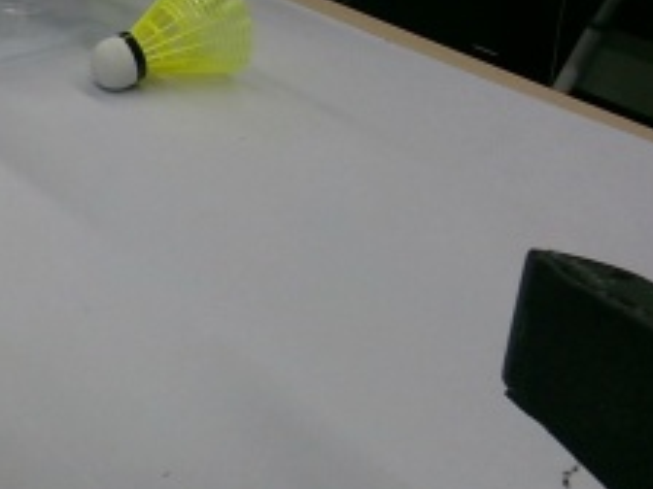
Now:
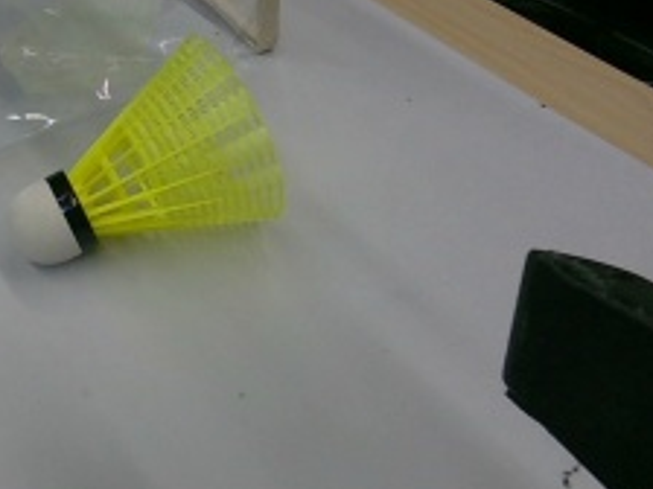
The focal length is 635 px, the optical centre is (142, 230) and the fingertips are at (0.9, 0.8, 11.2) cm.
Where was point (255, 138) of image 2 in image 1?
[236, 0]
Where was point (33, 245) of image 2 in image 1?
[110, 72]
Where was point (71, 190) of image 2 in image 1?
[133, 38]
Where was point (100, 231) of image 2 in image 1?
[149, 64]
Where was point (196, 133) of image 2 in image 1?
[203, 0]
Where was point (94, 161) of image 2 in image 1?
[144, 23]
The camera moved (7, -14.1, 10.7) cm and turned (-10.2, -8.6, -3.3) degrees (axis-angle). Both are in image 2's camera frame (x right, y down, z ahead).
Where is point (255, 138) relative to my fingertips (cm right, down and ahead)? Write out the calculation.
In image 1: (236, 0)
Lens distortion: small
Without the rotation = (236, 0) rotated by (10.2, 8.6, 3.3) degrees = (368, -141)
Shift in y = -141 - 138 = -279 px
Pixels from centre = -141 - 230 = -371 px
Depth = (focal length * move down - pixels from centre * move ahead) / shift = (635 * (-14.1) - (-371) * 10.7) / (-279) = (-8953.5 - (-3969.7)) / (-279) = -4983.8 / (-279) = 17.9 cm
Right of the camera = (x - centre x) * depth / focal length = (255 - 142) * 17.9 / 635 = 3.2 cm
Down from the camera = (y - centre y) * depth / focal length = (138 - 230) * 17.9 / 635 = -2.6 cm
Offset = (right, down, depth) - fingertips = (3.2, -2.6, 17.9) - (0.9, 0.8, 11.2) = (2.3, -3.4, 6.7) cm
If I closed now, would that point be between the fingertips? no
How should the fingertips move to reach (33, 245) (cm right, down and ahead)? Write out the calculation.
In image 1: (110, 72)
Lens distortion: small
Without the rotation = (110, 72) rotated by (10.2, 8.6, 3.3) degrees = (220, -55)
Shift in y = -55 - 245 = -300 px
Pixels from centre = -55 - 230 = -285 px
Depth = (focal length * move down - pixels from centre * move ahead) / shift = (635 * (-14.1) - (-285) * 10.7) / (-300) = (-8953.5 - (-3049.5)) / (-300) = -5904 / (-300) = 19.7 cm
Right of the camera = (x - centre x) * depth / focal length = (33 - 142) * 19.7 / 635 = -3.4 cm
Down from the camera = (y - centre y) * depth / focal length = (245 - 230) * 19.7 / 635 = 0.5 cm
Offset = (right, down, depth) - fingertips = (-3.4, 0.5, 19.7) - (0.9, 0.8, 11.2) = (-4.3, -0.3, 8.5) cm
If I closed now, would that point be between the fingertips? no
